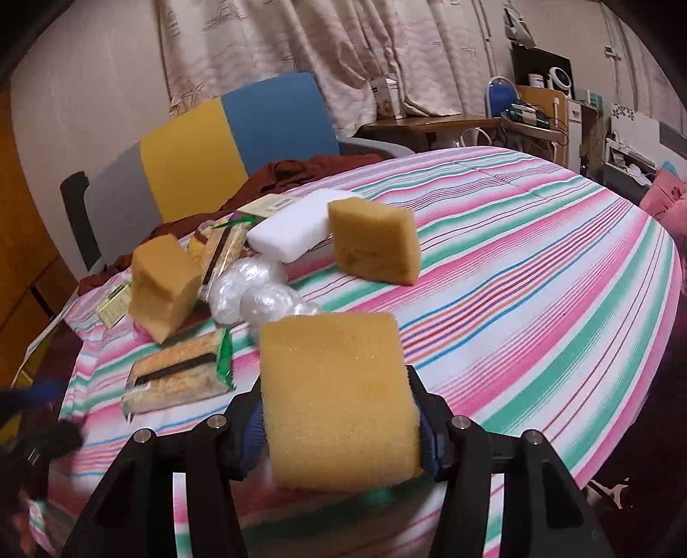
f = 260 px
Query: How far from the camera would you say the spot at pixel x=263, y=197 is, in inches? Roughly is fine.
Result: It's 12 inches away.
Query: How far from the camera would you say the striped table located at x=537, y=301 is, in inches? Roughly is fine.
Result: It's 6 inches away.
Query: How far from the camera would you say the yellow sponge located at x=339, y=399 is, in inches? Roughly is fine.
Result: It's 3 inches away.
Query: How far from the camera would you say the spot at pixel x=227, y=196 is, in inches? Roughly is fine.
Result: It's 35 inches away.
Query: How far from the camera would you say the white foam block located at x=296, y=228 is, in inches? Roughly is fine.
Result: It's 8 inches away.
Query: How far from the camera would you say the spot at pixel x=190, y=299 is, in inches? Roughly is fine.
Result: It's 8 inches away.
